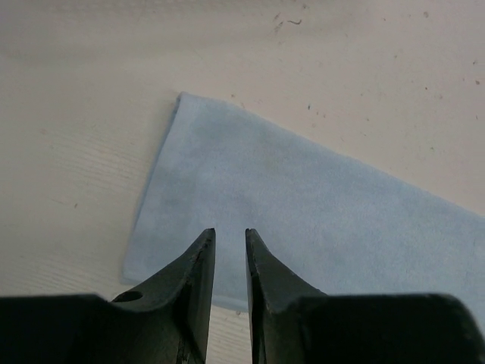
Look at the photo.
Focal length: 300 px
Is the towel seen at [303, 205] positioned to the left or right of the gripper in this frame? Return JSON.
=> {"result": "right"}
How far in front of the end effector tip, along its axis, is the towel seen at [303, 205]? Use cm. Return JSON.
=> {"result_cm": 8.8}
